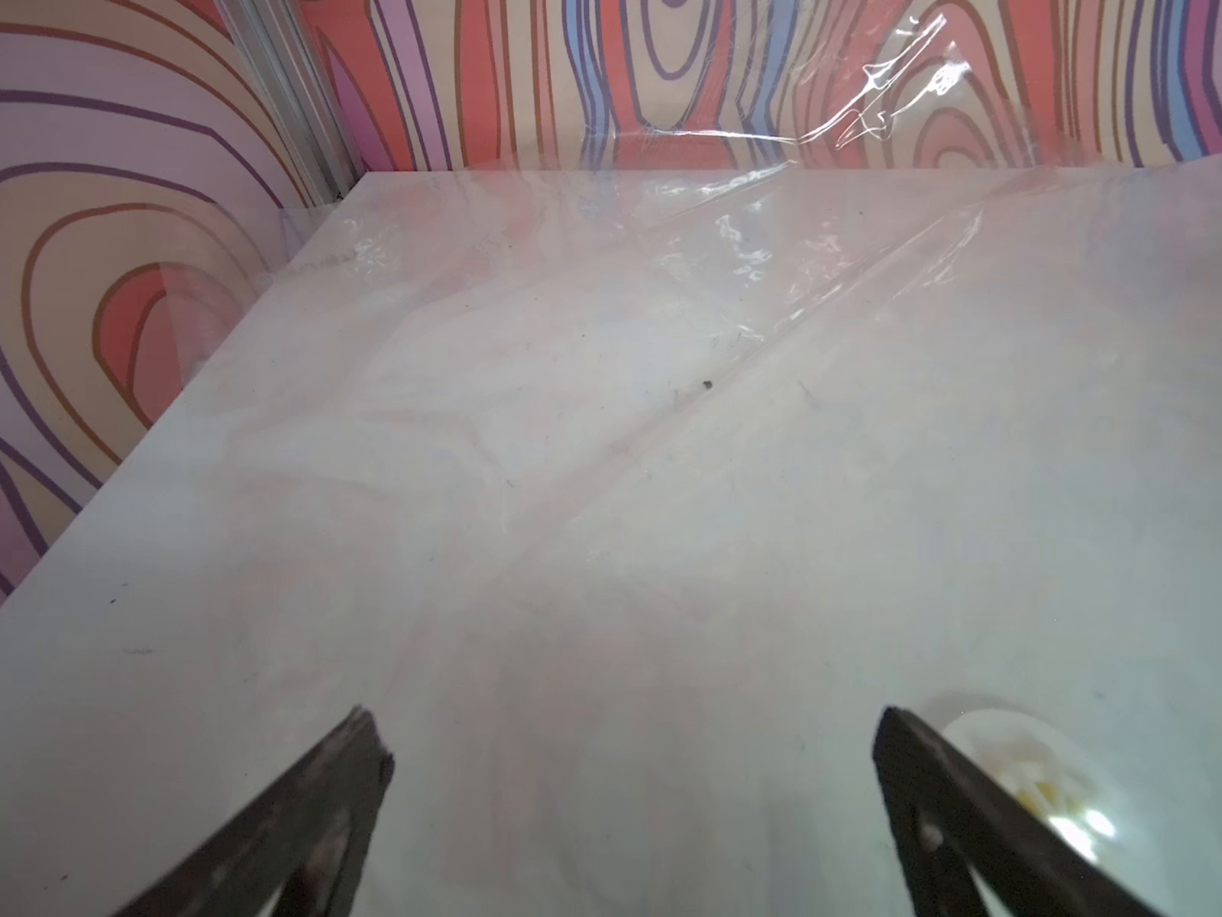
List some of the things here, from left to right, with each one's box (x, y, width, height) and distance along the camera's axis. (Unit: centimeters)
clear plastic sheet: [143, 204, 195, 180], 33.0 cm
clear plastic sheet: [454, 3, 645, 167], 35.6 cm
white round object: [942, 709, 226, 206], 14.3 cm

